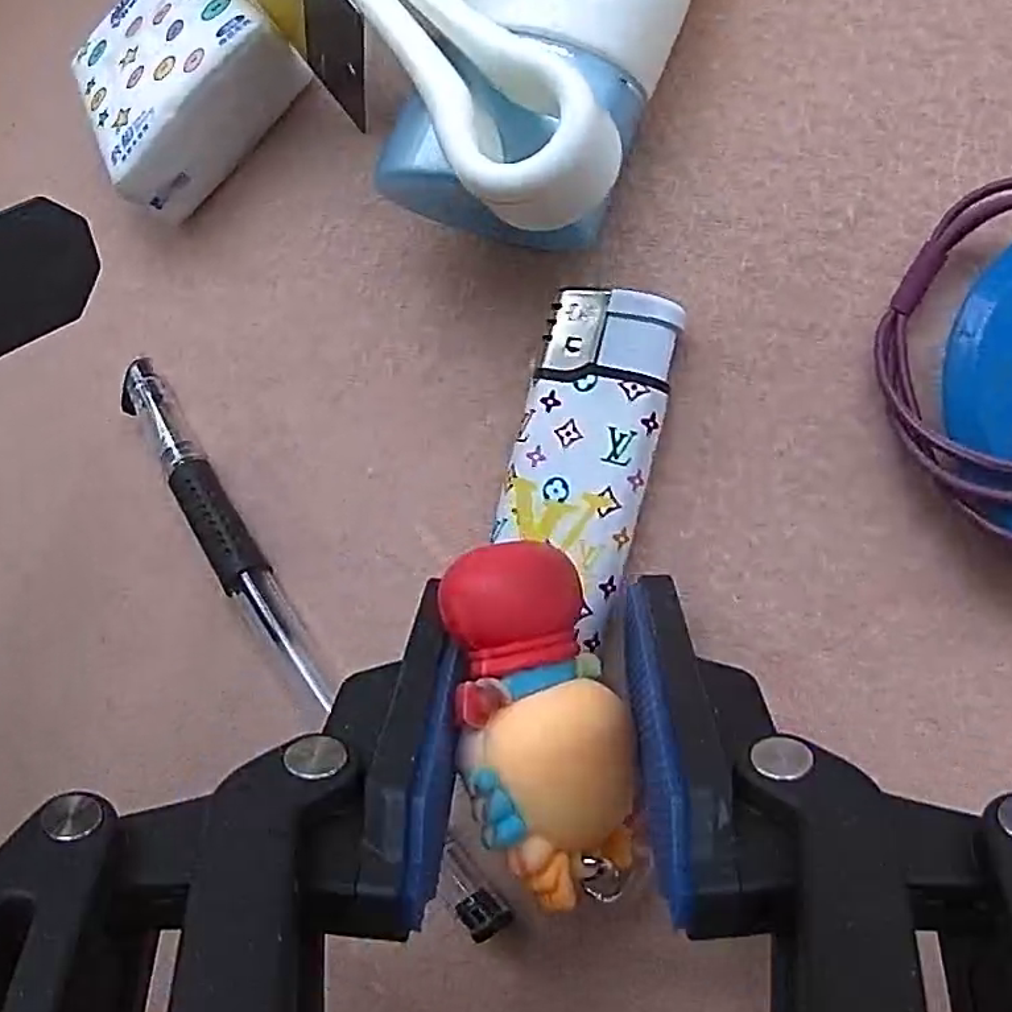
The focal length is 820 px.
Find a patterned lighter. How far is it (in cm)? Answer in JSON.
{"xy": [597, 397], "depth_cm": 12.5}
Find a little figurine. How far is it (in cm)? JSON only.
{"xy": [545, 736], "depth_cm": 9.4}
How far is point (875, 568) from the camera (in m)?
0.11
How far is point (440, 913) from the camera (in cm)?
12.6
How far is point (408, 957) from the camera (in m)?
0.13
